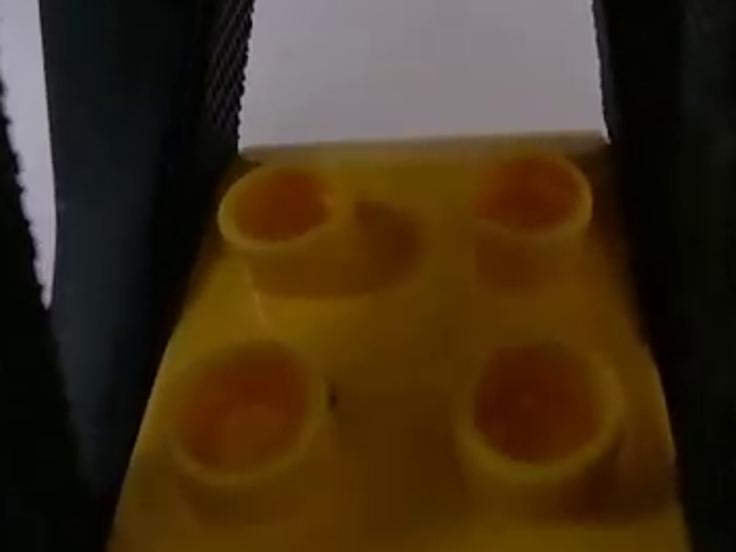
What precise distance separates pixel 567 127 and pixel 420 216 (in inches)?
3.89

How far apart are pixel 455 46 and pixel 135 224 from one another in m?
0.121

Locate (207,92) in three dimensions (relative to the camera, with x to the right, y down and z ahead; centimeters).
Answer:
(-1.3, -1.6, 6.9)

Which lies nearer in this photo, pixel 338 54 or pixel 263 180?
pixel 263 180

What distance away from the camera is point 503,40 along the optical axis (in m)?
0.170

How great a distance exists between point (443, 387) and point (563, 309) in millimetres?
10

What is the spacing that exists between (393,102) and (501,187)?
4.00 inches

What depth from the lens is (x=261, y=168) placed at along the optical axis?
6.5 centimetres

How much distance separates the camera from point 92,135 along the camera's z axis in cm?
6.5

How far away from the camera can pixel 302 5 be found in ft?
0.603

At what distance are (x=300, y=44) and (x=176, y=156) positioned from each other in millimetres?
117

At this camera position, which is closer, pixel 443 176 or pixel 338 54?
pixel 443 176

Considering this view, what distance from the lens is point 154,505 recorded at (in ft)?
0.177

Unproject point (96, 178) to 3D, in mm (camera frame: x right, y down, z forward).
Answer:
(-21, -8, 64)

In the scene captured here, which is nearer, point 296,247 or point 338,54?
point 296,247

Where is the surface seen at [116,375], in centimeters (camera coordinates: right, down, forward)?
(-1.8, 0.7, 6.2)

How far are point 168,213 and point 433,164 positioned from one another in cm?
2.1

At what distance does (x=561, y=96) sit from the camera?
6.18 inches

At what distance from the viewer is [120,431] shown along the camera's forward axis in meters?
0.063

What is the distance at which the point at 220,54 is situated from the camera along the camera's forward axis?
0.072m

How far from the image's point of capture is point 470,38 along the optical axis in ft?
0.562
